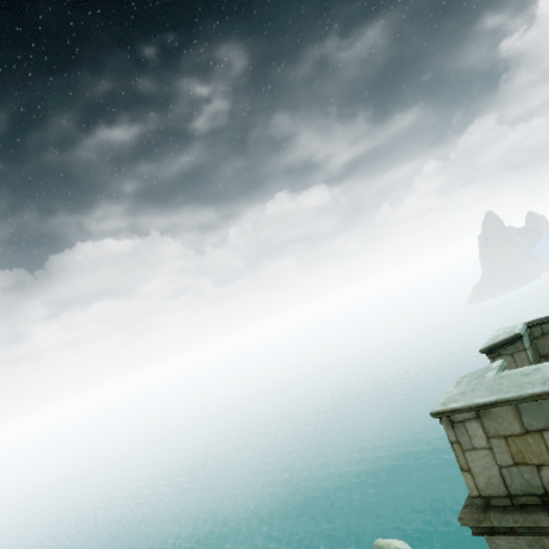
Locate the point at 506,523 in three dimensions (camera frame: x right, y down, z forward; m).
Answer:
(2.56, 2.78, 4.67)

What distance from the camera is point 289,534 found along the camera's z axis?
64.5 meters

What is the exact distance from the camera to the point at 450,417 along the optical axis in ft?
16.7

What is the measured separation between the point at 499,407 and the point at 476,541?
2020 inches

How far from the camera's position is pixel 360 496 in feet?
224

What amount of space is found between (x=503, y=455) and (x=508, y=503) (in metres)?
0.58

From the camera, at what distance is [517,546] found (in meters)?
4.77

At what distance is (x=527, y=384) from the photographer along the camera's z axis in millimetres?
4731

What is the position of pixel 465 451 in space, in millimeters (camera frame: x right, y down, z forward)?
(2216, 2101, 5006)

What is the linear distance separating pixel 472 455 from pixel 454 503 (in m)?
58.9

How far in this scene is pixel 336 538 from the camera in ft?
187

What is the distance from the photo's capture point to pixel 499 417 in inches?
187

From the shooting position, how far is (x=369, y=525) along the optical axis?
187 feet

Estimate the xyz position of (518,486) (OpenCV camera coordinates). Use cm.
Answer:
(269, 238, 471)

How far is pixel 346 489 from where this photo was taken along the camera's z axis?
73393 mm

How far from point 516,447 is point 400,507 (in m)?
61.9

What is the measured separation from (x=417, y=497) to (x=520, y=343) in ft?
222

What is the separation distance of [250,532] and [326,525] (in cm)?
1284
